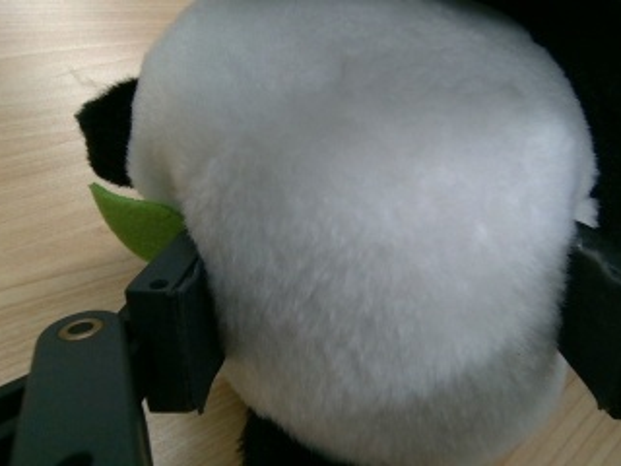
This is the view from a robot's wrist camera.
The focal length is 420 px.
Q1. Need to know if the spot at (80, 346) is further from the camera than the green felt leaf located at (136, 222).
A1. Nope

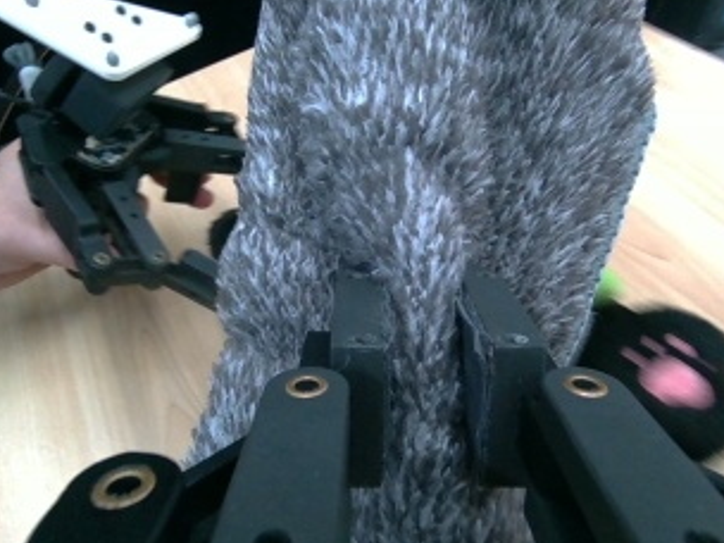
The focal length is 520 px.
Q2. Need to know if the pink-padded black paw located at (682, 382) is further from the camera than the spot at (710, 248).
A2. Nope

